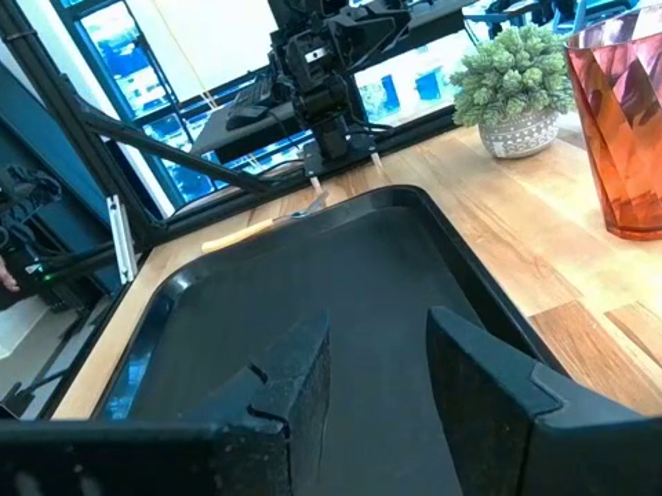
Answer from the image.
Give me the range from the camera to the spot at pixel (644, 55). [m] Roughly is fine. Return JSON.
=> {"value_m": 0.27}
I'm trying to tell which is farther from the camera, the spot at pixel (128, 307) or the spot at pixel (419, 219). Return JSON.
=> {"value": "spot at pixel (128, 307)"}
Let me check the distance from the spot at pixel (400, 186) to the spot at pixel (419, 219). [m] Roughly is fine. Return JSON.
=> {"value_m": 0.07}
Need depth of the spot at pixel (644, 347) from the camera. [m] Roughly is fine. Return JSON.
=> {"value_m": 0.27}
